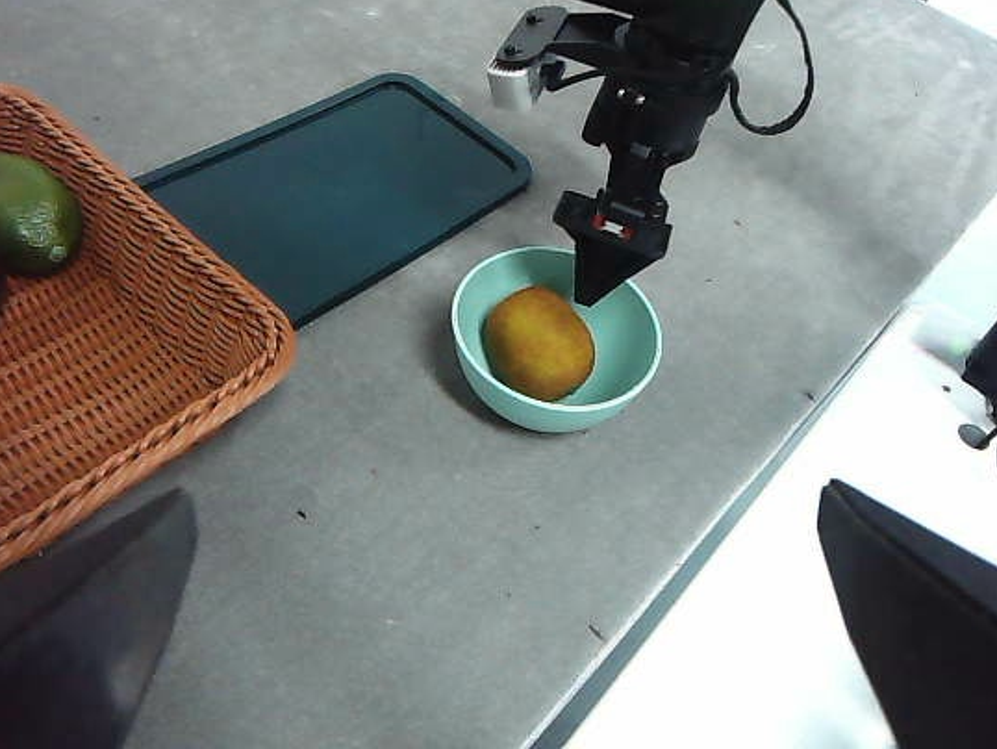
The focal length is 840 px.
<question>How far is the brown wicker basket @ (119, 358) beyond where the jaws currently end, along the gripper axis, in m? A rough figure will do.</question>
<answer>About 0.32 m, forward only.</answer>
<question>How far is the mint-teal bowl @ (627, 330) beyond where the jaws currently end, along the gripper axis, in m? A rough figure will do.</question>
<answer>About 0.36 m, forward only.</answer>
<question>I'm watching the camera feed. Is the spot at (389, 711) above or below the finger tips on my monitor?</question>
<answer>The spot at (389, 711) appears below the finger tips in the photo.</answer>
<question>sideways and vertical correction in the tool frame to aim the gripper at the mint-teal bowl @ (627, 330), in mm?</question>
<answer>To center the mint-teal bowl @ (627, 330) on the tool axis, the gripper moves 69 mm to the right and 120 mm down.</answer>
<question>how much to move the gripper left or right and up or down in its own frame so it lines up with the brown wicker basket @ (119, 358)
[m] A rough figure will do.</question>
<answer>Move the gripper 0.22 m to the left and 0.12 m down.</answer>
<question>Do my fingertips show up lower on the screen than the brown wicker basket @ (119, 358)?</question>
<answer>Yes.</answer>
